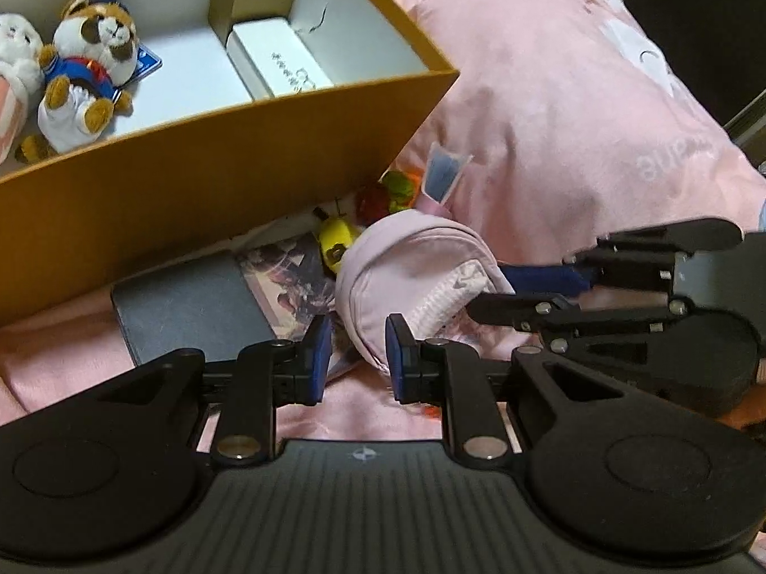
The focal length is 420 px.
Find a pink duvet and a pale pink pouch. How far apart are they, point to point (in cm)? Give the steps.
Pink duvet: pixel (559, 85), depth ≈ 25.3 cm
Pale pink pouch: pixel (408, 259), depth ≈ 20.3 cm
Gap in the image plane ≈ 15.8 cm
Depth gap = 25.3 − 20.3 = 5.0 cm
Total distance = √(gap in the image plane² + depth gap²) = √(15.8² + 5.0²) = 16.6 cm
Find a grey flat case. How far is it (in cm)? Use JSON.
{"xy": [188, 309], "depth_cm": 20.2}
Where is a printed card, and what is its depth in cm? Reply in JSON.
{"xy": [289, 288], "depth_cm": 24.2}
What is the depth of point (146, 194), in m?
0.165
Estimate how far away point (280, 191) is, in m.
0.239
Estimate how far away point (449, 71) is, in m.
0.224
